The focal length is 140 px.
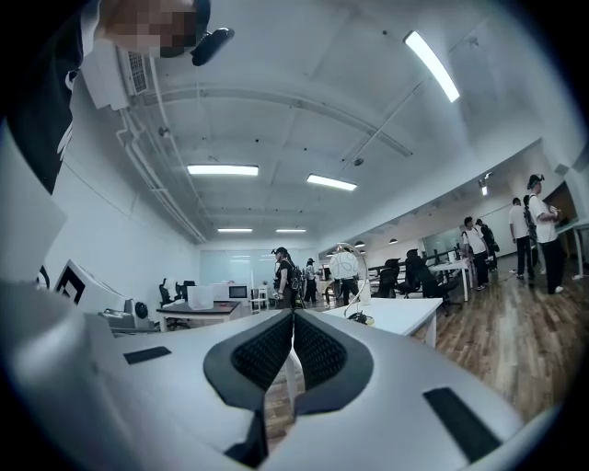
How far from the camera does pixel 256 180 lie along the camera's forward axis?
353.6cm

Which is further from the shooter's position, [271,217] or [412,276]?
[271,217]

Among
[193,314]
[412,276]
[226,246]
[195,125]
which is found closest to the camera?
[193,314]

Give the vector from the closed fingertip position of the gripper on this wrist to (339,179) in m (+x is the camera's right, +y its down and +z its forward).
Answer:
(0.893, -1.268, 2.543)

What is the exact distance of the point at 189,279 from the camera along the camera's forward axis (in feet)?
12.897

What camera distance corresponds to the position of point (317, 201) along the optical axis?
16.017ft

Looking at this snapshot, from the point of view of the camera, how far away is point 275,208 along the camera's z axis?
514.9 cm

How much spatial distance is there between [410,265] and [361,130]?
2.692 meters

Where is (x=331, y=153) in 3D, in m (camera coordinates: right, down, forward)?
(0.818, -1.960, 2.819)

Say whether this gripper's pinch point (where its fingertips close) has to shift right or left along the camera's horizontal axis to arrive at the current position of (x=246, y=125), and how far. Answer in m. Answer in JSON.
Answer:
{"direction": "left", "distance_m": 0.880}

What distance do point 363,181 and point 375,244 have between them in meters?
2.750

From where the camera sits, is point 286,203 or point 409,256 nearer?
point 409,256

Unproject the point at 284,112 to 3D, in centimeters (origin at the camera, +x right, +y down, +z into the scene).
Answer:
(-18.5, -212.9, 185.7)

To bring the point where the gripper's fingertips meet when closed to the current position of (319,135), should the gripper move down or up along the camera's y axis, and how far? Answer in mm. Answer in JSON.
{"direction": "up", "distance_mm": 2104}

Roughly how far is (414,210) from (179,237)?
644.7cm

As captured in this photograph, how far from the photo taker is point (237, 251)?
517.1 centimetres

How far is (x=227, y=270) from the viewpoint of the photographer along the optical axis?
4.868 meters

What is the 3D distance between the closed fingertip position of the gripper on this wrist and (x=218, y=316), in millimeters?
1400

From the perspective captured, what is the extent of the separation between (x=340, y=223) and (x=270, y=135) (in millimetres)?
3825

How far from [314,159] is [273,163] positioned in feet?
3.150

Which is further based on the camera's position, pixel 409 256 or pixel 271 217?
pixel 271 217

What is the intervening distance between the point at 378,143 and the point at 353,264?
3.282 m

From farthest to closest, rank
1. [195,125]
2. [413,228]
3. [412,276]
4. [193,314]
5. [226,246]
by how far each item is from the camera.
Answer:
[226,246] > [413,228] > [412,276] > [195,125] > [193,314]

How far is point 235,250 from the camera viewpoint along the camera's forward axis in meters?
5.156

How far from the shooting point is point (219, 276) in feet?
15.507

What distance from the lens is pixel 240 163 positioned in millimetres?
2873

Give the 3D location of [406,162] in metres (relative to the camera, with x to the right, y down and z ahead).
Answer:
(2.682, -1.868, 2.594)
